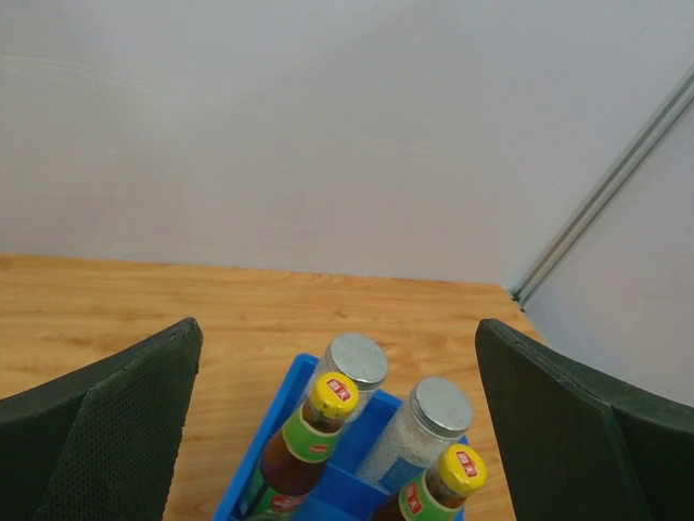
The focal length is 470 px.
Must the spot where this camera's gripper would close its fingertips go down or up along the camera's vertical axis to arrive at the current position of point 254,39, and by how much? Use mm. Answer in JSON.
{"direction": "up", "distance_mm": 248}

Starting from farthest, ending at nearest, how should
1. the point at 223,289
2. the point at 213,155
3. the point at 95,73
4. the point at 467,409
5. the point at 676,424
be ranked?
the point at 223,289 → the point at 213,155 → the point at 95,73 → the point at 467,409 → the point at 676,424

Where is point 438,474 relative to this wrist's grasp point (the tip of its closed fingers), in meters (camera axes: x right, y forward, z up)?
(0.064, 0.169, -0.127)

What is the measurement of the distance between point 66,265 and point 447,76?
1.717 feet

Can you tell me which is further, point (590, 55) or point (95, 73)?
point (590, 55)

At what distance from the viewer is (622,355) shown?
0.797 meters

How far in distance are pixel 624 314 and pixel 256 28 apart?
2.396 ft

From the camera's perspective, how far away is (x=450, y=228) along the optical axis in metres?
0.781

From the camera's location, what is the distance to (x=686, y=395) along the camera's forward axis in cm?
70.9

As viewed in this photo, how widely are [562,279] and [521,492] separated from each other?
0.875 meters

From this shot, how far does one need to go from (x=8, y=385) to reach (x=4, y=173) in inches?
8.67

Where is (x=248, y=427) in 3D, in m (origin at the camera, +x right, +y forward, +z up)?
(-0.105, 0.495, -0.177)

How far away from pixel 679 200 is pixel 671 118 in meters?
0.131

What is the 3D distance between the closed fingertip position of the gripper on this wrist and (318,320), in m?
0.518

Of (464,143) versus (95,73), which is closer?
(95,73)

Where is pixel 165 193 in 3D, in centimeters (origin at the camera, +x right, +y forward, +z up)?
(-22.0, 56.4, 8.1)

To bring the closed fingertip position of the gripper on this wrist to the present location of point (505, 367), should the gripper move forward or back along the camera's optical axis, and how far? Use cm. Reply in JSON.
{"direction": "back", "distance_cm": 2.3}

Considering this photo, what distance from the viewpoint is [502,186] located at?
0.756 metres

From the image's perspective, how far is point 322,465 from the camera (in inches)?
13.90

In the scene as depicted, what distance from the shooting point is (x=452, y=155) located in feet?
2.225

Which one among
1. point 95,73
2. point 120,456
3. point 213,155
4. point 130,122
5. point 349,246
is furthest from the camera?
point 349,246

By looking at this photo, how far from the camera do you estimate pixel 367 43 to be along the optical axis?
527 mm

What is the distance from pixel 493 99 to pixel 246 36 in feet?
1.118

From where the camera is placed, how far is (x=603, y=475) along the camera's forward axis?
81mm

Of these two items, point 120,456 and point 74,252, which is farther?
point 74,252

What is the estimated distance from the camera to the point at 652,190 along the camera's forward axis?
771 millimetres

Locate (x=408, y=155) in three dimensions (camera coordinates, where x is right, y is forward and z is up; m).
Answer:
(0.085, 0.651, 0.145)
